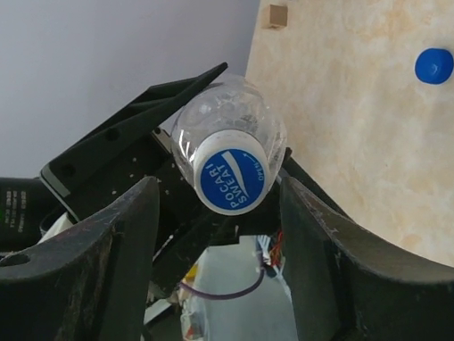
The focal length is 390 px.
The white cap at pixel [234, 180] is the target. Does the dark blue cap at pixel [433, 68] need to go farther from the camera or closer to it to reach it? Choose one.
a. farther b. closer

b.

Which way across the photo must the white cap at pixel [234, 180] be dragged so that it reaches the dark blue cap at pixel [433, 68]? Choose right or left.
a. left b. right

b.

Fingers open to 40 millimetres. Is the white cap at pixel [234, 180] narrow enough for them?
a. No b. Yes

b.

